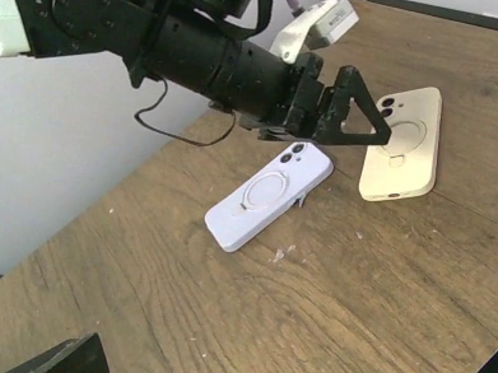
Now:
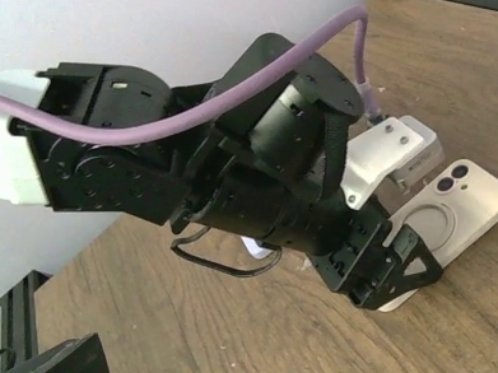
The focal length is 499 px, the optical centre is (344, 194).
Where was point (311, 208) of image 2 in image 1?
moved
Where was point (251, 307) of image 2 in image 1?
[222, 299]
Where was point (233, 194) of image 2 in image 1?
moved
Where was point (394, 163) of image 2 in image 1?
moved
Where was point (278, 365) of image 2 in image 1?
[251, 354]
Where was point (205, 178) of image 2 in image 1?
moved
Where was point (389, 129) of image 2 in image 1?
moved
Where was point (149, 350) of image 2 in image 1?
[114, 345]
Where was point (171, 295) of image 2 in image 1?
[137, 290]
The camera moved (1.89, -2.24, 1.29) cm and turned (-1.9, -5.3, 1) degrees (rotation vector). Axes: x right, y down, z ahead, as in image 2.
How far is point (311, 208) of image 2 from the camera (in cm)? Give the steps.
Match in image 1: it moved, so can't triangulate
Depth ≈ 32.8 cm
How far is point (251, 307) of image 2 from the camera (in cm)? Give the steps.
Match in image 1: (222, 299)
Lens distortion: small
Corrected for the turn = (222, 299) rotated by (1.9, 5.3, -1) degrees = (272, 282)
Shift in y = 282 - 307 = -25 px
Pixels from centre = 282 - 194 = 88 px
Depth = (focal length * move down - pixels from centre * move ahead) / shift = (499 * (-2.24) - 88 * 1.29) / (-25) = (-1117.76 - 113.52) / (-25) = -1231.28 / (-25) = 49.3 cm
